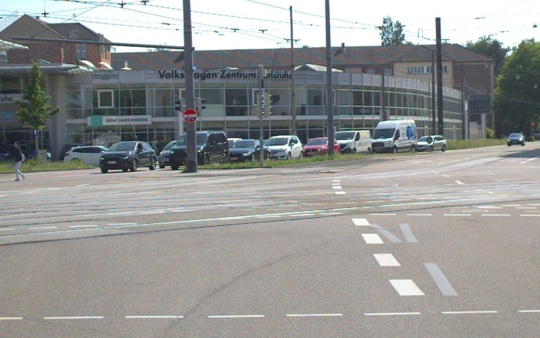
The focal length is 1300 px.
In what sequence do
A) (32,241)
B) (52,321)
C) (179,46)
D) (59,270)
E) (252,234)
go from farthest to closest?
(179,46), (252,234), (32,241), (59,270), (52,321)

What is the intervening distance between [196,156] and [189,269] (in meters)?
47.1

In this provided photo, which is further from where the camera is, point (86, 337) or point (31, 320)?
point (31, 320)

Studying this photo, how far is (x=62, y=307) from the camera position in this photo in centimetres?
1208

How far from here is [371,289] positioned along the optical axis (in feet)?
44.6

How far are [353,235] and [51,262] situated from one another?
18.4ft

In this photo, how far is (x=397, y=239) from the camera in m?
19.3

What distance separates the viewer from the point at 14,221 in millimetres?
23930

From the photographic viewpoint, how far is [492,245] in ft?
60.7

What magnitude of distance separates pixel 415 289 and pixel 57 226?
403 inches

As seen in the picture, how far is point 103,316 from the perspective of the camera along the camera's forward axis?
452 inches

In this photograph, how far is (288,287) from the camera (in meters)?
13.7

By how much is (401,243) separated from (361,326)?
26.1 ft

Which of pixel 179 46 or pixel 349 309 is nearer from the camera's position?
pixel 349 309

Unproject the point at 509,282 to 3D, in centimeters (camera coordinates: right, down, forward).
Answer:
(260, 122, 1409)

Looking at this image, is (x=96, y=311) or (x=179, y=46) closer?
(x=96, y=311)

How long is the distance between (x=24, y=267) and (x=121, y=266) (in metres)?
1.15

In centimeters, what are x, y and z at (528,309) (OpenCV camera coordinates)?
(238, 128, 1194)

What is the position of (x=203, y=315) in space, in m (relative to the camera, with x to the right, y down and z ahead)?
(-0.59, 1.29, 11.55)

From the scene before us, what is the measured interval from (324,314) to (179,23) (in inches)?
1612

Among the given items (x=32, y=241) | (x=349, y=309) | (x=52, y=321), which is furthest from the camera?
(x=32, y=241)

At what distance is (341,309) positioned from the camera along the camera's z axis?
1197cm

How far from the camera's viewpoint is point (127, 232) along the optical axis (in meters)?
20.4
